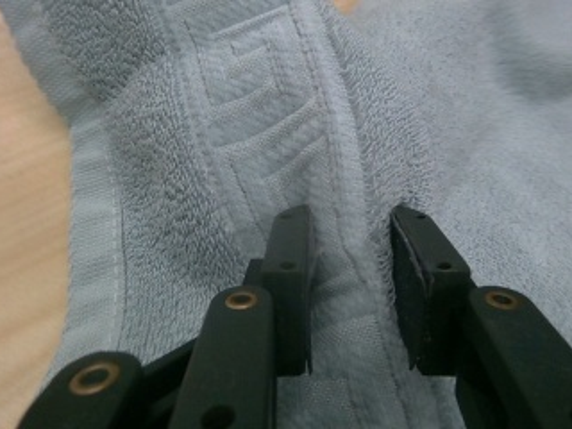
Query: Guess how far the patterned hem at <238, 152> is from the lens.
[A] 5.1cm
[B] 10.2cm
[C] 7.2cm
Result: [B]
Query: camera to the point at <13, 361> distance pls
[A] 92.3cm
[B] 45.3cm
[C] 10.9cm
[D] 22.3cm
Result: [C]
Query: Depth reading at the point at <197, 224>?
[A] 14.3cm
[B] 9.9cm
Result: [B]
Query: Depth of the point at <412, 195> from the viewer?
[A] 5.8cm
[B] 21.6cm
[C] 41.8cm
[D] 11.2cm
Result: [D]
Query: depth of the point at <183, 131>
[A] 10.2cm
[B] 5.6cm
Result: [A]
